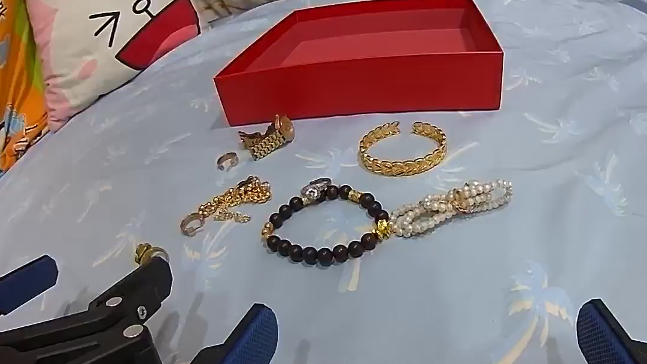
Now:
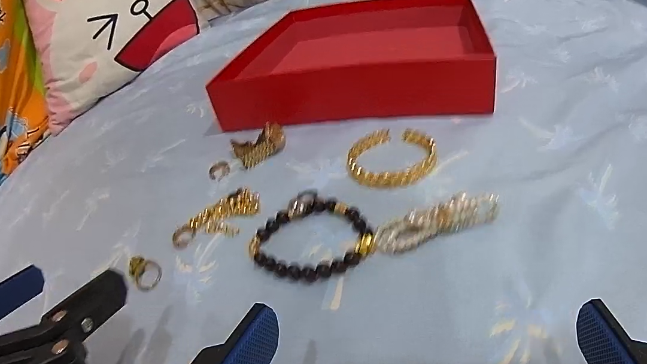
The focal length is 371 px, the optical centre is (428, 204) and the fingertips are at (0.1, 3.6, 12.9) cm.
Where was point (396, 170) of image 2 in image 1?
[408, 160]
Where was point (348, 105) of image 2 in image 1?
[357, 98]
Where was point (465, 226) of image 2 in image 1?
[480, 210]
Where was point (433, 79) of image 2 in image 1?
[442, 74]
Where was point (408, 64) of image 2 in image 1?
[418, 60]
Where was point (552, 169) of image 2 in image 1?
[559, 160]
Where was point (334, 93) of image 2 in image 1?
[343, 86]
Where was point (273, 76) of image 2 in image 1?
[282, 69]
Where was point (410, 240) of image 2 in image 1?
[426, 223]
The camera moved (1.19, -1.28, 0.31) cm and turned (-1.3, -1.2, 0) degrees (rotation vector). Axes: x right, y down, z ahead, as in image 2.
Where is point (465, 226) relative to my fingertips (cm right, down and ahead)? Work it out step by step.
Match in image 1: (480, 210)
Lens distortion: small
Without the rotation = (480, 210) rotated by (1.3, 1.2, 0) degrees = (488, 202)
Disparity in y = 202 - 226 = -24 px
Pixels from centre = 202 - 204 = -2 px
Depth = (focal length × move down - pixels from centre × move ahead) / disparity = (371 × (-1.28) - (-2) × 0.31) / (-24) = (-474.88 - (-0.62)) / (-24) = -474.26 / (-24) = 19.8 cm
Right of the camera = (x - centre x) × depth / focal length = (465 - 428) × 19.8 / 371 = 2.0 cm
Down from the camera = (y - centre y) × depth / focal length = (226 - 204) × 19.8 / 371 = 1.2 cm
Offset = (right, down, depth) - fingertips = (2.0, 1.2, 19.8) - (0.1, 3.6, 12.9) = (1.9, -2.4, 6.9) cm
If I closed now, would that point be between the fingertips? no
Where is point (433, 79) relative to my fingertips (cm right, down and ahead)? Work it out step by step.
Match in image 1: (442, 74)
Lens distortion: small
Without the rotation = (442, 74) rotated by (1.3, 1.2, 0) degrees = (450, 64)
Disparity in x = 450 - 433 = 17 px
Pixels from centre = 450 - 428 = 22 px
Depth = (focal length × move right - pixels from centre × move ahead) / disparity = (371 × 1.19 - 22 × 0.31) / 17 = (441.49 - 6.82) / 17 = 434.67 / 17 = 25.6 cm
Right of the camera ≈ 0.4 cm
Down from the camera ≈ -9.0 cm
Offset = (right, down, depth) - fingertips = (0.4, -9.0, 25.6) - (0.1, 3.6, 12.9) = (0.3, -12.6, 12.7) cm
If I closed now, would that point be between the fingertips? no
